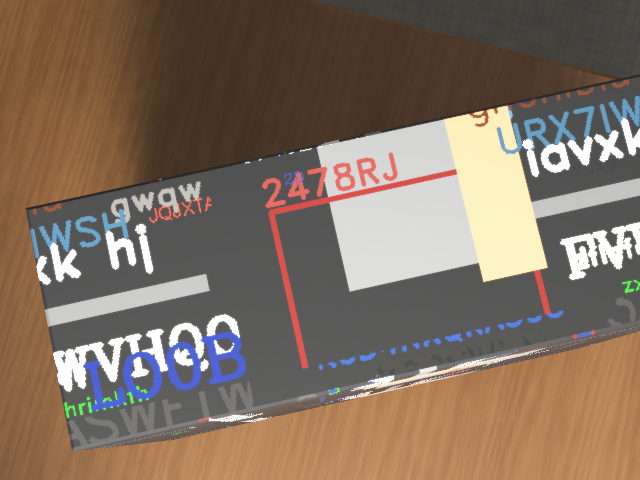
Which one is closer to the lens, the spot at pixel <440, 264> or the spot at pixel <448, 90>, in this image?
The closer one is the spot at pixel <440, 264>.
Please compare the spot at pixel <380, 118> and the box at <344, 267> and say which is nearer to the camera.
Should be the box at <344, 267>.
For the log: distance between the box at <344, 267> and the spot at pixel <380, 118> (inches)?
Best guess: 9.0 in.
